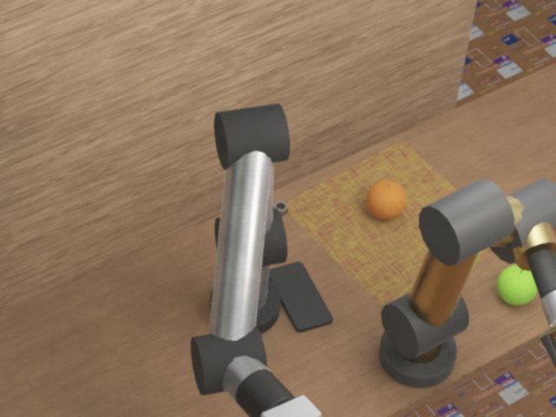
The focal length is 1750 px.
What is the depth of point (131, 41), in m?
3.148
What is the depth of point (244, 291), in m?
2.714
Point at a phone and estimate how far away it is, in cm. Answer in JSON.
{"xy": [300, 297], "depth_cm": 306.5}
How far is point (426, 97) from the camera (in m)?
3.848
